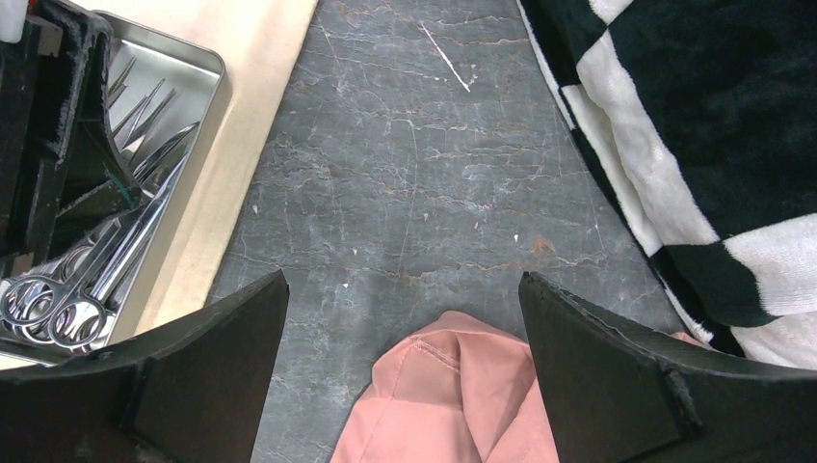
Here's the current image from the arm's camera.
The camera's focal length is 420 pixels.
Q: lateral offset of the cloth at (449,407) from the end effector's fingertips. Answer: Right: 30 millimeters.
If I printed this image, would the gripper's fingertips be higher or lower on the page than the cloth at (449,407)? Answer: Higher.
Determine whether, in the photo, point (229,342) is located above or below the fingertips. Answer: Below.
